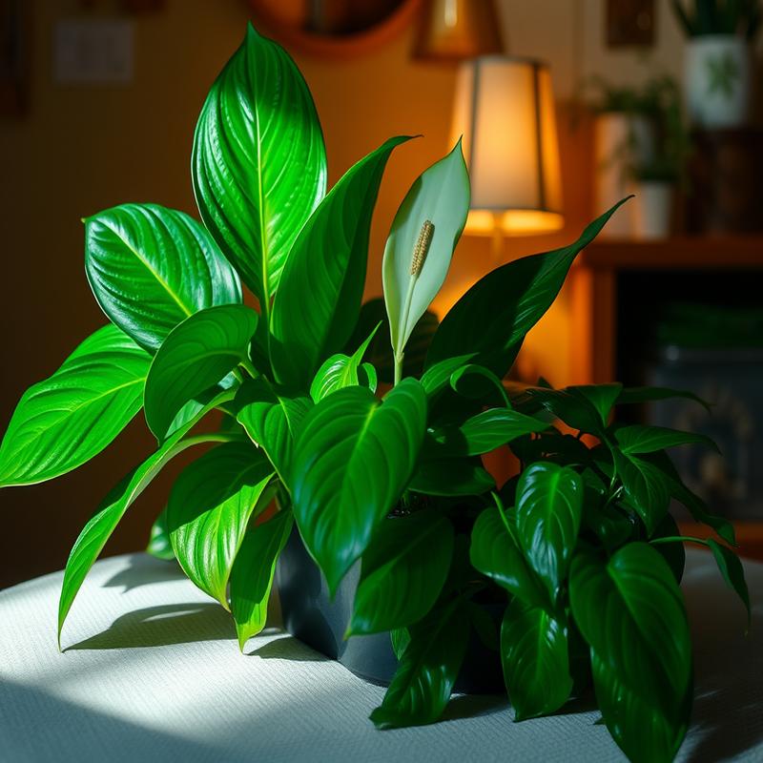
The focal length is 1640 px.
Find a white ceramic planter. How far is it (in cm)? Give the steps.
Location: (617, 163)
Edge pixels: (609, 237), (626, 113)
Apparent span = sqrt((626 - 609)^2 + (237 - 113)^2) = 125 px
Physical span: about 18.7 cm
Depth = focal length * physical span / apparent span = 1640 * 18.7 / 125 = 245.3 cm
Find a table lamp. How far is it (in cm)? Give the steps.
Location: (508, 147)
Edge pixels: (499, 55), (520, 235)
Apparent span = sqrt((520 - 499)^2 + (235 - 55)^2) = 181 px
Physical span: about 24.8 cm
Depth = focal length * physical span / apparent span = 1640 * 24.8 / 181 = 224.7 cm
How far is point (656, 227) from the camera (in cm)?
243.1
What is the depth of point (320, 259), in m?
1.168
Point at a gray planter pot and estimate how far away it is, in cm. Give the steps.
Location: (335, 620)
Edge pixels: (276, 582), (501, 692)
Apparent span = sqrt((501 - 276)^2 + (692 - 582)^2) = 250 px
Physical span: about 17.8 cm
Depth = focal length * physical span / apparent span = 1640 * 17.8 / 250 = 116.8 cm
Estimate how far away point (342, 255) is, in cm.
117.3
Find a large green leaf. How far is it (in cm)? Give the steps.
Location: (257, 162)
Edge pixels: (252, 28), (263, 311)
Apparent span = sqrt((263 - 252)^2 + (311 - 28)^2) = 283 px
Physical span: about 20.7 cm
Depth = focal length * physical span / apparent span = 1640 * 20.7 / 283 = 120.0 cm
